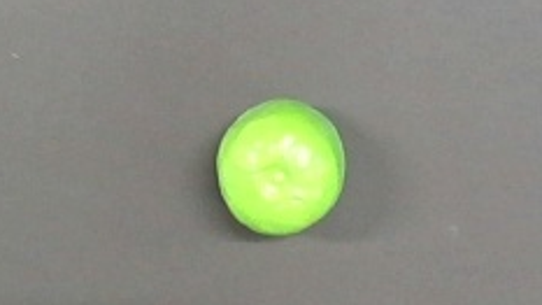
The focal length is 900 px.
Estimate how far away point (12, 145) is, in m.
0.57
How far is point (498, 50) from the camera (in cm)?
54.9
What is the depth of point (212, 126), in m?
0.56
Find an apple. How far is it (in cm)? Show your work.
Pixel: (284, 164)
Edges: (280, 98), (280, 236)
Apparent size = 236 - 98 = 138 px
True size: about 7.8 cm
Distance = focal length * true size / apparent size = 900 * 7.8 / 138 = 50.9 cm
